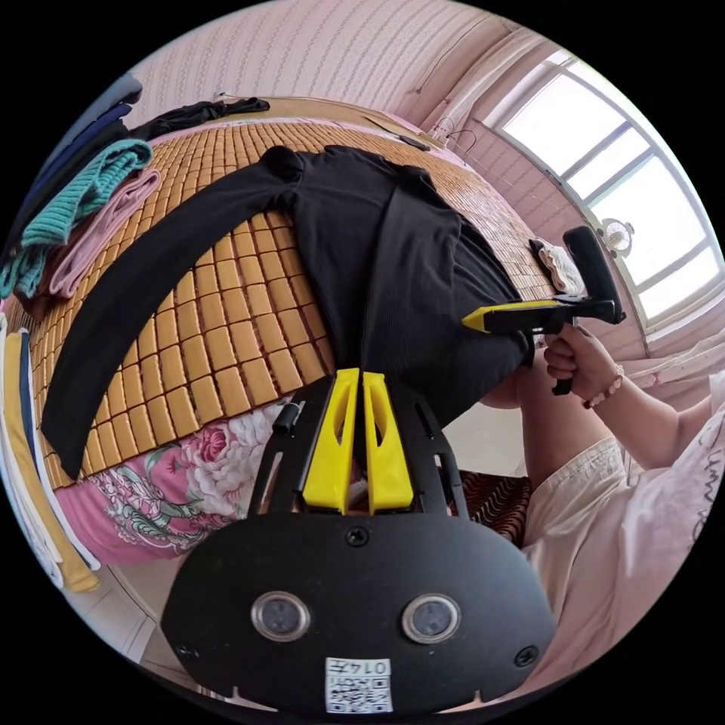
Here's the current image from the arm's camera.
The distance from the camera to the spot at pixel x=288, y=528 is 5 centimeters.
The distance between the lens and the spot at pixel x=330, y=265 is 28 centimeters.
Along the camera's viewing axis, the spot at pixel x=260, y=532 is 4 centimeters out.
